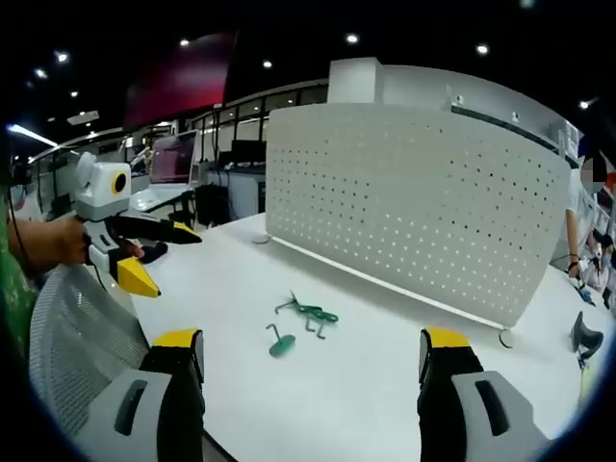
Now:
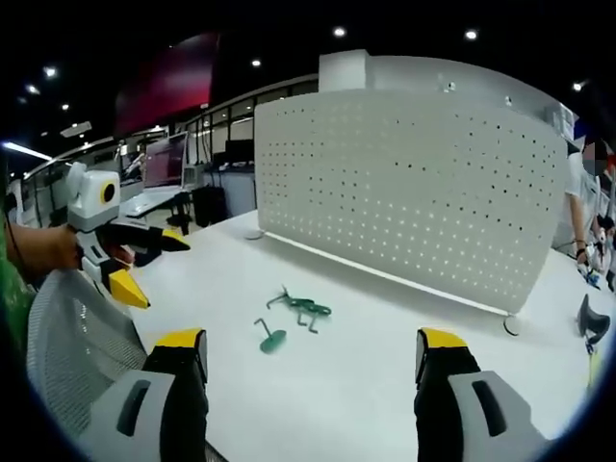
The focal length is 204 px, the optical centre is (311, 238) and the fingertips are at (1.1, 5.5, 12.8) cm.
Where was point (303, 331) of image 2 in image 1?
[311, 337]
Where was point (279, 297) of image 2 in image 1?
[288, 303]
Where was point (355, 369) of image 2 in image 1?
[360, 375]
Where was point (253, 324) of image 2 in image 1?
[265, 329]
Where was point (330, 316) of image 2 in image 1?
[337, 323]
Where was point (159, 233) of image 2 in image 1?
[170, 225]
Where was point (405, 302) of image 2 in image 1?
[408, 313]
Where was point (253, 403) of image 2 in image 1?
[262, 406]
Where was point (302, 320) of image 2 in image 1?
[310, 327]
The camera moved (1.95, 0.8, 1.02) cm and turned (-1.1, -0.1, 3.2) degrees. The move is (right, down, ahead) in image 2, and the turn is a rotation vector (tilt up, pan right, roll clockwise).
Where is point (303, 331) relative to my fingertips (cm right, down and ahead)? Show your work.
Same point in image 1: (311, 337)
Lens distortion: too large to triangulate
Depth by eye: about 27.8 cm
Right of the camera: about -1.3 cm
Down from the camera: about 13.7 cm
From the fingertips = (right, down, depth) - fingertips = (-1.3, 13.7, 27.8) - (1.1, 5.5, 12.8) = (-2.4, 8.2, 15.0) cm
Between the fingers? no
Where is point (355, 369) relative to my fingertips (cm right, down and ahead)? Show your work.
Same point in image 1: (360, 375)
Lens distortion: too large to triangulate
Depth by eye: about 21.7 cm
Right of the camera: about 5.6 cm
Down from the camera: about 16.8 cm
From the fingertips = (right, down, depth) - fingertips = (5.6, 16.8, 21.7) - (1.1, 5.5, 12.8) = (4.5, 11.3, 8.9) cm
Between the fingers? no
